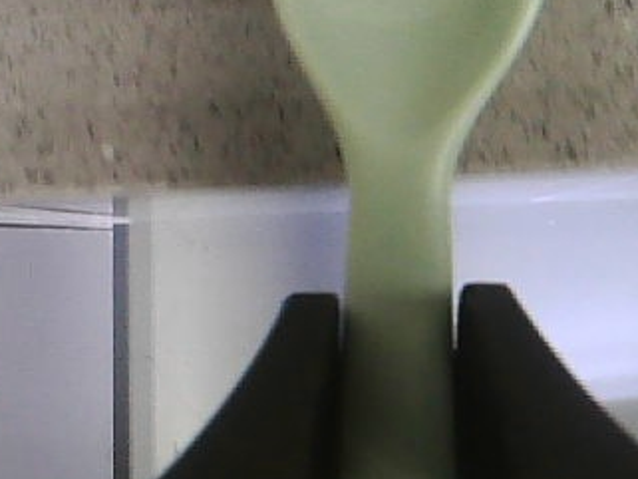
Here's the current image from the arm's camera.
front-most of the spot at pixel <420, 84>, the spot at pixel <48, 44>:
the spot at pixel <420, 84>
the spot at pixel <328, 315> camera range:
11.0 centimetres
the spot at pixel <366, 287> depth value:
11.5 centimetres
more distant of the spot at pixel <368, 326> / the spot at pixel <521, 416>:
the spot at pixel <368, 326>
